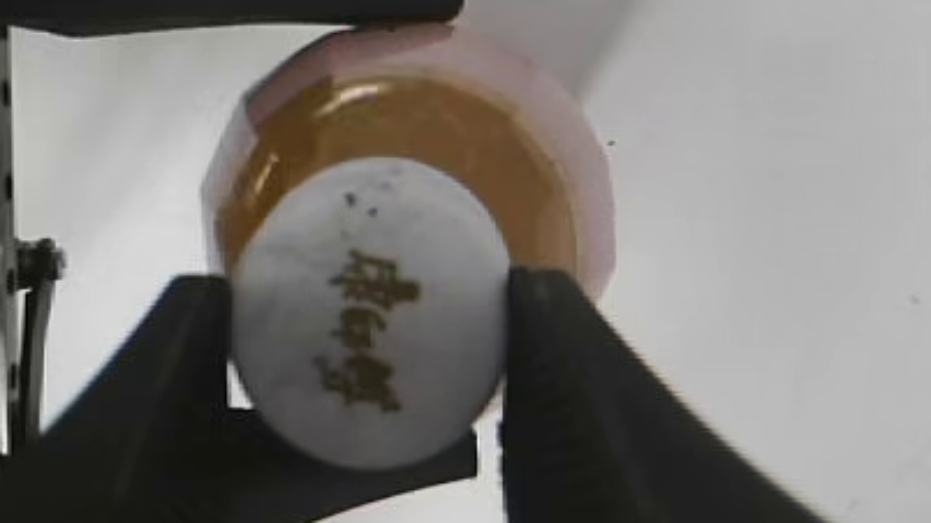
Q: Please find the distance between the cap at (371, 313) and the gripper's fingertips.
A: 0.3 inches away.
